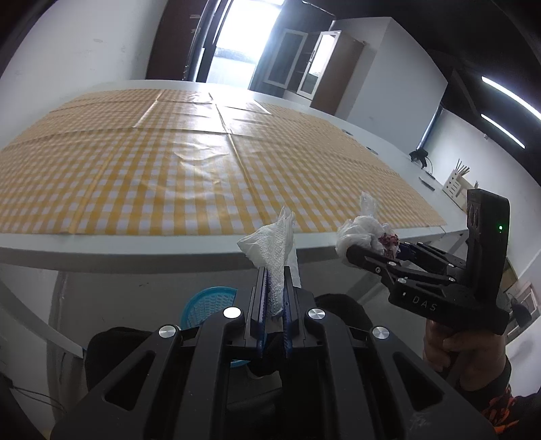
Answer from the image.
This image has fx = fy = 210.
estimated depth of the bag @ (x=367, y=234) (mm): 185
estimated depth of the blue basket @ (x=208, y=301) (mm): 659
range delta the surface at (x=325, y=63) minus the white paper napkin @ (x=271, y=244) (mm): 1846
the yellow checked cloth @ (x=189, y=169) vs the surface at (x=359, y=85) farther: surface at (x=359, y=85)
